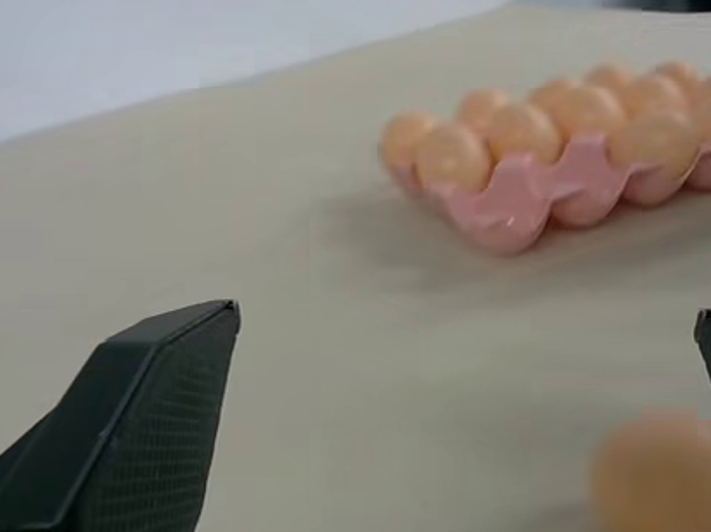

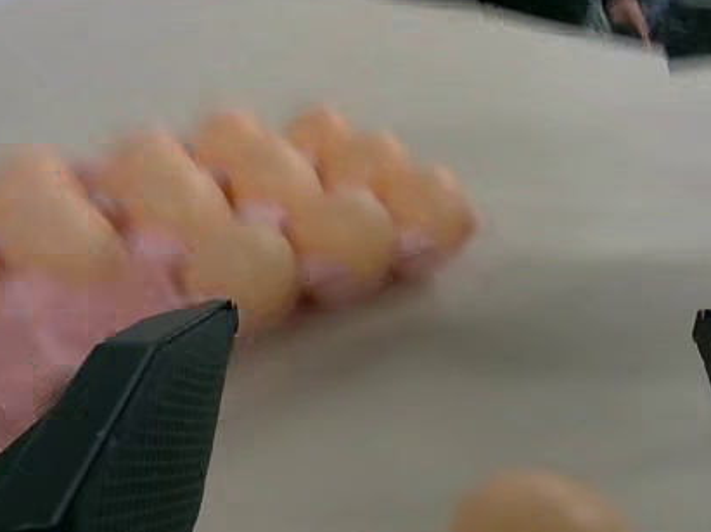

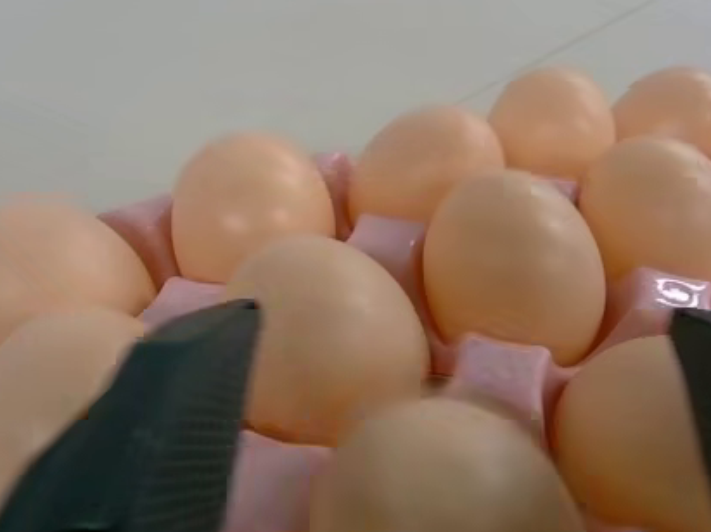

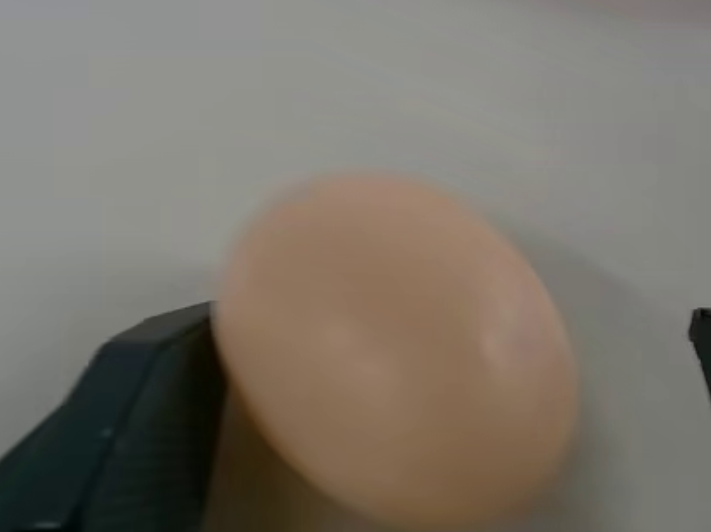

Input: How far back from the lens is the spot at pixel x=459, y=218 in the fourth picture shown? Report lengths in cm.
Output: 9.2
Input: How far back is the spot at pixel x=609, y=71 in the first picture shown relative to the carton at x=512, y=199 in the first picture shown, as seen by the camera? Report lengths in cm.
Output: 7.7
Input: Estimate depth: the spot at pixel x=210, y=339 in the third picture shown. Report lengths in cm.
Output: 8.4
